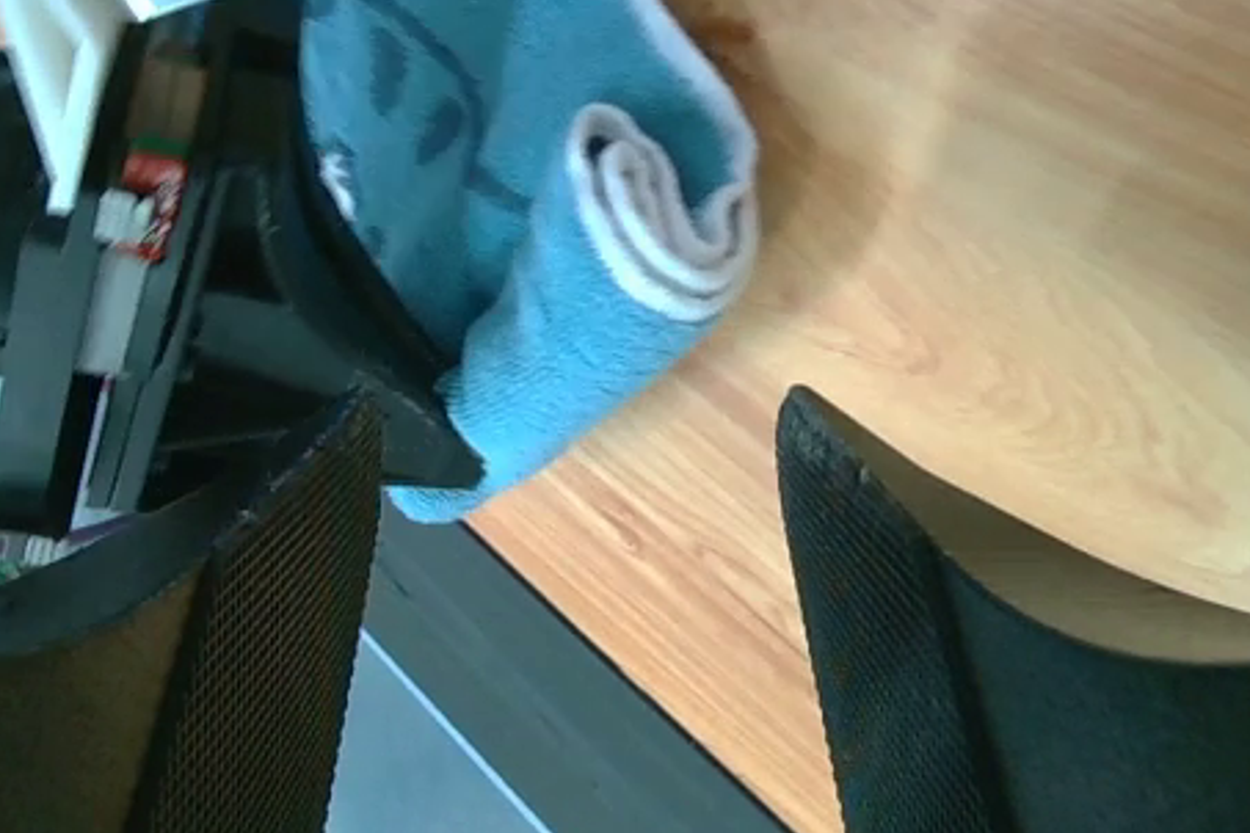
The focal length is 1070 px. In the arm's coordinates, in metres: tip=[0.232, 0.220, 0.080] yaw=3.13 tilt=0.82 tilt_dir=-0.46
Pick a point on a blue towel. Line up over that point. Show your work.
Blue towel: at (580, 161)
Spot straight below the gripper: (851, 236)
Error right in the image ≈ -0.036 m
Error up in the image ≈ 0.014 m
Image right, in the arm's axes = (cos(yaw), sin(yaw)) = (cos(3.13), sin(3.13)) = (-1.000, 0.012)
Image up, in the arm's axes = (-sin(yaw), cos(yaw)) = (-0.012, -1.000)
Move = error right × image right + error up × image up = -0.036 × (-1.000, 0.012) + 0.014 × (-0.012, -1.000) = (0.036, -0.014) m
Target = tip + move = (0.232, 0.220) + (0.036, -0.014) = (0.268, 0.206) m
Length of the move = √(0.036² + (-0.014)²) = 0.039 m
Lined up to begin with (within 0.02 m)? 0.039 ≥ 0.02, so no
